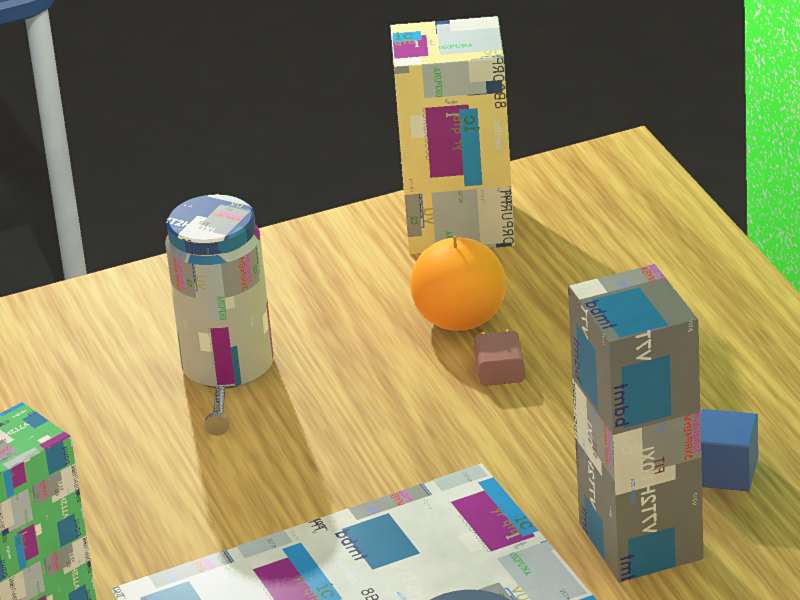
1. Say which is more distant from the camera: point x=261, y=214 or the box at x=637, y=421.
point x=261, y=214
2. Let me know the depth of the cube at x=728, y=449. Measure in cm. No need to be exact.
237 centimetres
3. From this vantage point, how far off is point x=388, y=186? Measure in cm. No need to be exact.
429 centimetres
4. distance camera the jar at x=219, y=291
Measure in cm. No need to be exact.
248 centimetres
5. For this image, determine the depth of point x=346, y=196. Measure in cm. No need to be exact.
427 centimetres
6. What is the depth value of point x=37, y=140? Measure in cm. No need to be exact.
445 centimetres
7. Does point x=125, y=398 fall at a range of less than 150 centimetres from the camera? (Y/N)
N
